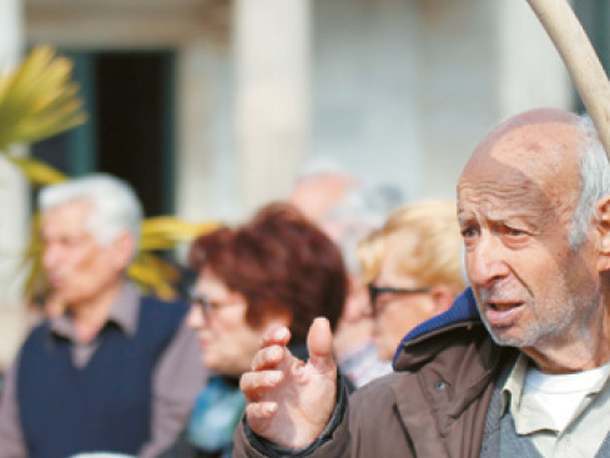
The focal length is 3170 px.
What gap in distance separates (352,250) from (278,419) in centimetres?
698

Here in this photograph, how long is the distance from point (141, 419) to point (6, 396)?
609mm

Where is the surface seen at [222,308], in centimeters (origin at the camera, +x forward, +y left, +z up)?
(778, 20, -20)

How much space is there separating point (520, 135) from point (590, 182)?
13 centimetres

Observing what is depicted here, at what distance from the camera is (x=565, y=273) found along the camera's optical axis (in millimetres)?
4923

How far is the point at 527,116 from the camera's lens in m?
5.11

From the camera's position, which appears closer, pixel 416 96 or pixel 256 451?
pixel 256 451

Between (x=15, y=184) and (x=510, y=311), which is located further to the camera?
(x=15, y=184)

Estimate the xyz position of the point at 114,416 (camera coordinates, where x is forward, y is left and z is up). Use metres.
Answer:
(9.68, 0.58, -0.57)

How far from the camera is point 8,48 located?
26613 mm

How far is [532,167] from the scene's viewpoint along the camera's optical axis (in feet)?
16.1

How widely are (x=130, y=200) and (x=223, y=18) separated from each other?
21924 millimetres

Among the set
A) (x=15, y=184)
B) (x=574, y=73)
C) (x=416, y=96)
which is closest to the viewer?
(x=574, y=73)

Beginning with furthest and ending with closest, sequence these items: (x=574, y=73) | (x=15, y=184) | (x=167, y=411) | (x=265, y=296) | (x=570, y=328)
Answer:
(x=15, y=184)
(x=167, y=411)
(x=265, y=296)
(x=570, y=328)
(x=574, y=73)

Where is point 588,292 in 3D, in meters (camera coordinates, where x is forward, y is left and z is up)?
(5.00, -0.45, -0.10)

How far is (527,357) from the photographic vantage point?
17.1ft

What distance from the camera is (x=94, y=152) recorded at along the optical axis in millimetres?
33026

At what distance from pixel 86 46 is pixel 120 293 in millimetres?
22363

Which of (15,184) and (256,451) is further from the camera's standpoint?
(15,184)

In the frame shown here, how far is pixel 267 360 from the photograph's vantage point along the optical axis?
445cm

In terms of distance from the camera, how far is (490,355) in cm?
519

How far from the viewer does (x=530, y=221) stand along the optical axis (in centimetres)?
488

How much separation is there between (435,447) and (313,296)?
290 centimetres
